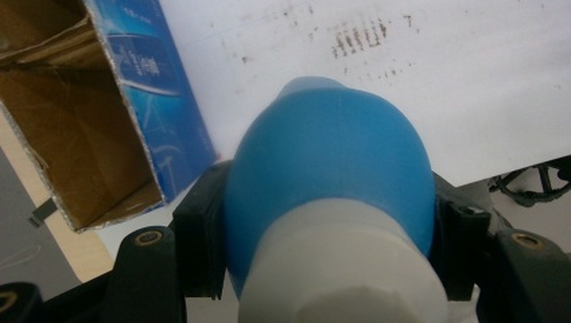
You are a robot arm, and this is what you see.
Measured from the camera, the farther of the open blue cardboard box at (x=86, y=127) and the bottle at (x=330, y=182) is the open blue cardboard box.
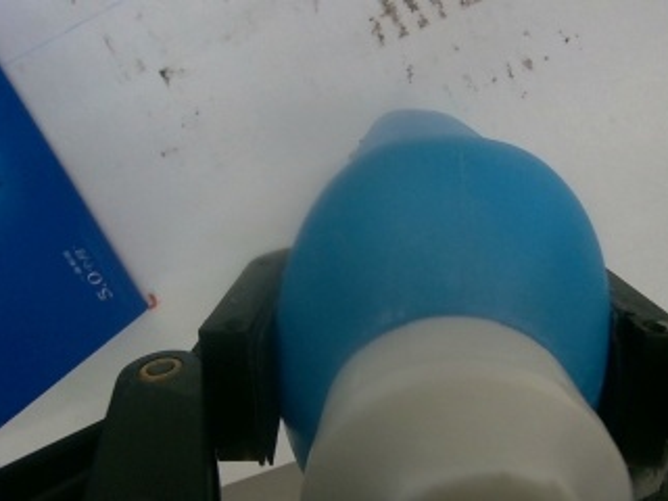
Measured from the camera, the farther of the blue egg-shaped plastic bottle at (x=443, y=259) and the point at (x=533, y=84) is the point at (x=533, y=84).
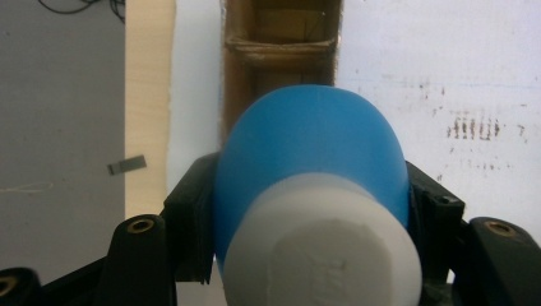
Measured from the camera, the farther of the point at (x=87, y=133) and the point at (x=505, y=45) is the point at (x=87, y=133).
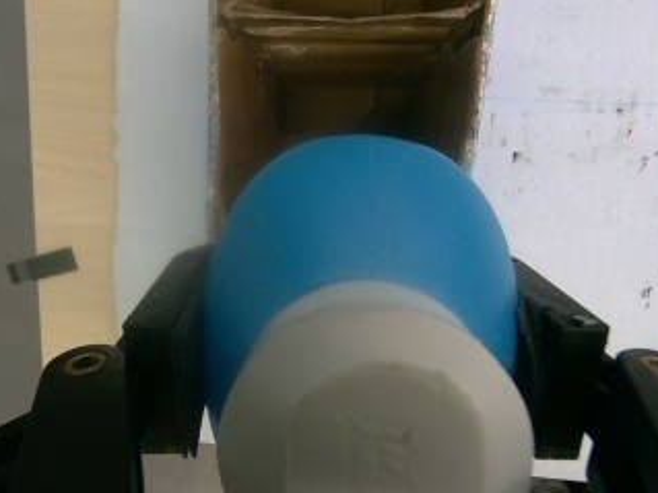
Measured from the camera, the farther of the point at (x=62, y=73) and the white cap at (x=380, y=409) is the point at (x=62, y=73).
